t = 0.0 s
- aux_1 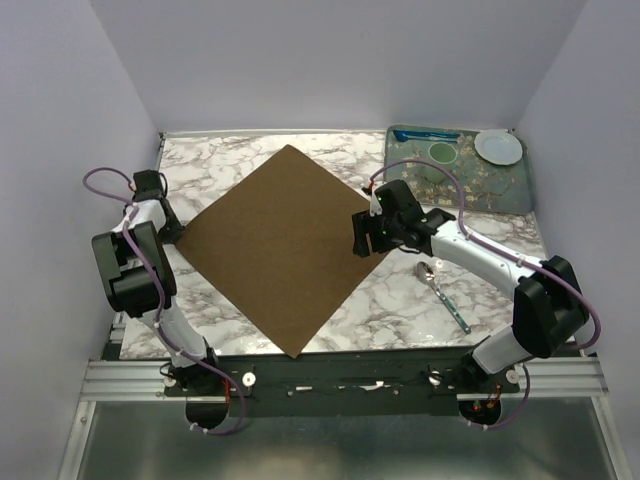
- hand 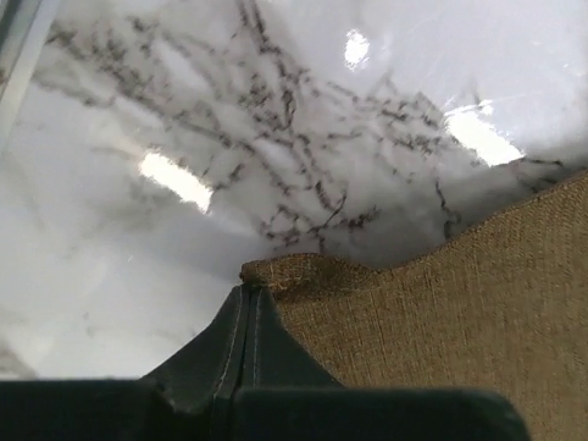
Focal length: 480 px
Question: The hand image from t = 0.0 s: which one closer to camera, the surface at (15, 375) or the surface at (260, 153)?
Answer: The surface at (260, 153)

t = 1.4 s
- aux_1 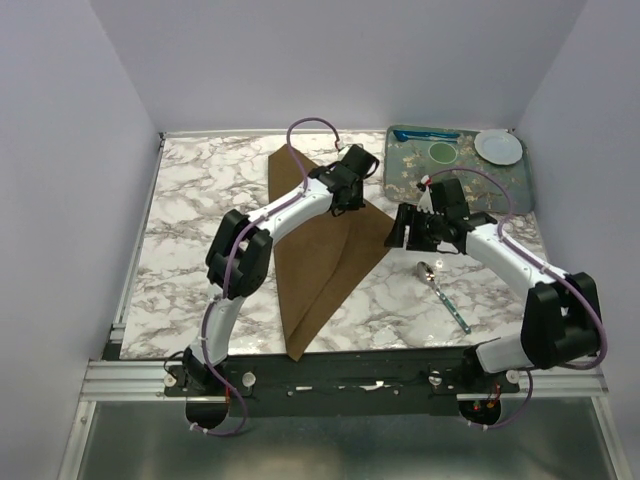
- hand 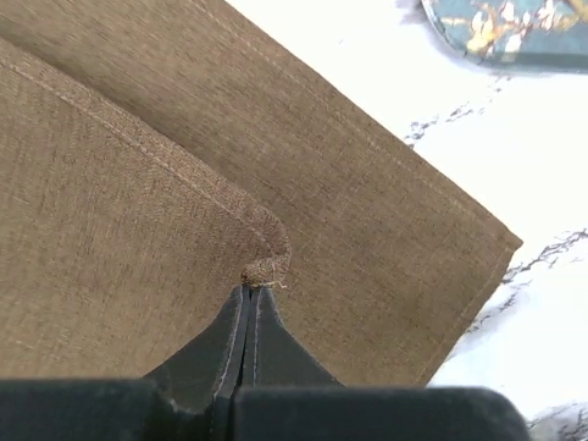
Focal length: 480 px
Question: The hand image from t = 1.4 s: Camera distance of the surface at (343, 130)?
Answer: 227 mm

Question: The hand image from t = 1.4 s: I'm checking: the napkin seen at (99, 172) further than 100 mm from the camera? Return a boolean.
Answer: True

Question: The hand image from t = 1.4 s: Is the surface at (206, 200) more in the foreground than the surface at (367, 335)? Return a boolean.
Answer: True

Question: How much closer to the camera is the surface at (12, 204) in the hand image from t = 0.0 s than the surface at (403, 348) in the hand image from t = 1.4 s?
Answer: 109 mm

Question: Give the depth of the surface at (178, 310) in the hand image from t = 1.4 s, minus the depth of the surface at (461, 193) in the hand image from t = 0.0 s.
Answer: 72 mm

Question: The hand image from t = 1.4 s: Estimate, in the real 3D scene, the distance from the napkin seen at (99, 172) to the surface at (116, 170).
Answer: 7 mm

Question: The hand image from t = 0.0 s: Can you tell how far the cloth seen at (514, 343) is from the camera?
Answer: 160 mm

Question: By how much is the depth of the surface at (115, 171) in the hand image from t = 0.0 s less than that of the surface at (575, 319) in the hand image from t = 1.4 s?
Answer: 135 mm

